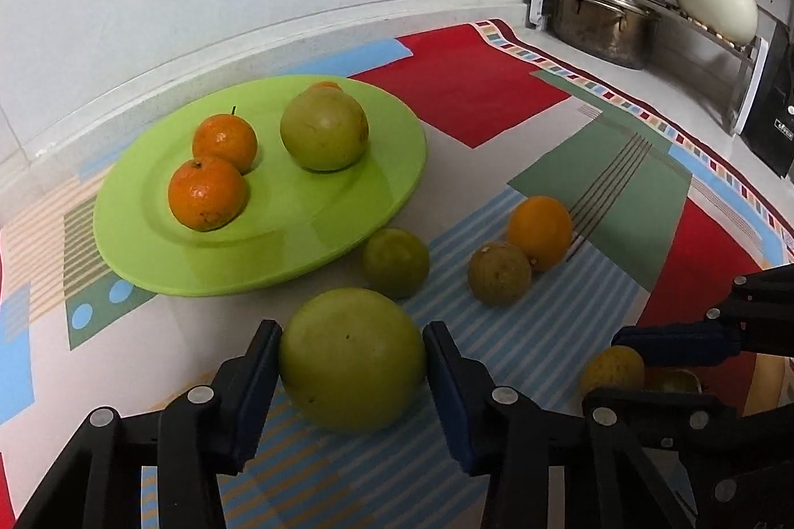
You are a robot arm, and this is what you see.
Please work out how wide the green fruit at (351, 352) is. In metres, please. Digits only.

0.044

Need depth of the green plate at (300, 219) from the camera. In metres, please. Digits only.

0.181

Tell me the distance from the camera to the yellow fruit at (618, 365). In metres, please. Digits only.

0.096

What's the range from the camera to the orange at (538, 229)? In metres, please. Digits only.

0.139

